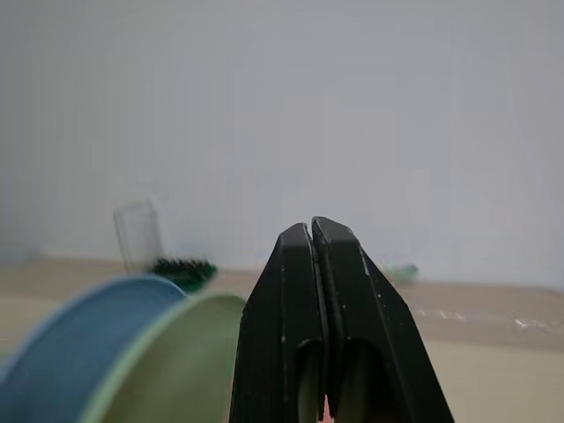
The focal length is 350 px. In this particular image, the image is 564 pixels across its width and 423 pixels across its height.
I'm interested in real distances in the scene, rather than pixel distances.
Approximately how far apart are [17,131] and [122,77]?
0.30m

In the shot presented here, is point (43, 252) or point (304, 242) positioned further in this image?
point (43, 252)

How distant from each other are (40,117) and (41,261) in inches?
14.15

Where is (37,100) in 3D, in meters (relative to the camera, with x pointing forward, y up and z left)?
(0.788, 0.256, 0.552)

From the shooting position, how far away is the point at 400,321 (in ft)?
0.20

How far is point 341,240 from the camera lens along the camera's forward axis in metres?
0.08

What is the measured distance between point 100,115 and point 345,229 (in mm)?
827

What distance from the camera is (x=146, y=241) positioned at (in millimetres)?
787

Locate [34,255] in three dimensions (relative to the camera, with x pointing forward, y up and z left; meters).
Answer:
(0.878, -0.109, 0.621)

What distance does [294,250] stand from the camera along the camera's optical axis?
0.245ft

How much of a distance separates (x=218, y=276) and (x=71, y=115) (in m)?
0.49

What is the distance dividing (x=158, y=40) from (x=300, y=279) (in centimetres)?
80.7

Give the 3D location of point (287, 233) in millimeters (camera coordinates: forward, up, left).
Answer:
(85, -5, -2)

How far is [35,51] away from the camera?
0.77 meters

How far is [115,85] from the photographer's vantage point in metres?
0.75

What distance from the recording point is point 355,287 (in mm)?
64

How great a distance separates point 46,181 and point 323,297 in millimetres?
942

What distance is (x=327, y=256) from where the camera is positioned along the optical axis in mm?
72

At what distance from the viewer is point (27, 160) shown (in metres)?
0.82

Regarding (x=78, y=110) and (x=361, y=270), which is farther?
(x=78, y=110)

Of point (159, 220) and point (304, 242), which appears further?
point (159, 220)
